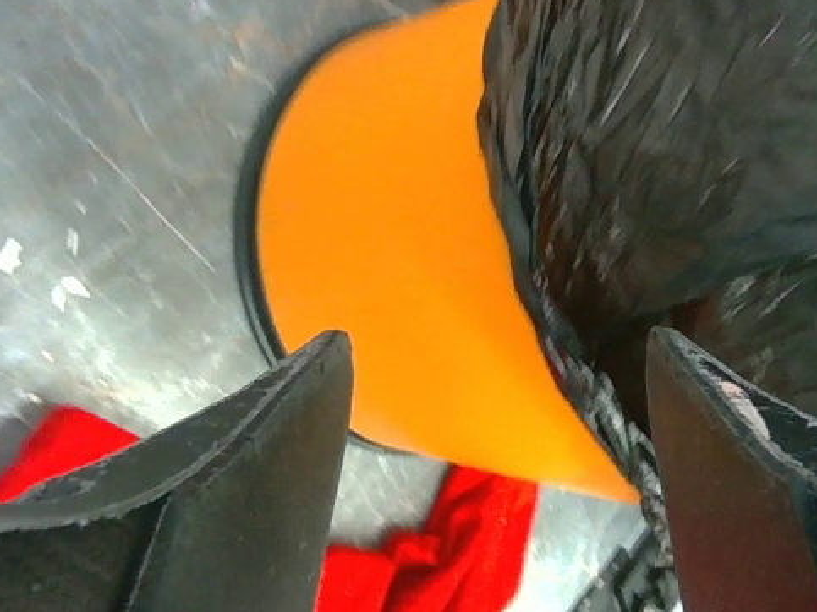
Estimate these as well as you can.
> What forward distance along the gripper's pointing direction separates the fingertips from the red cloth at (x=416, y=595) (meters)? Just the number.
0.015
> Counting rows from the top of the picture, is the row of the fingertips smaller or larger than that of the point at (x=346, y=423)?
smaller
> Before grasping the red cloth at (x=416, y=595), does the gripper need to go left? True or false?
true
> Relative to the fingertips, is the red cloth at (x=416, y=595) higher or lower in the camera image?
lower
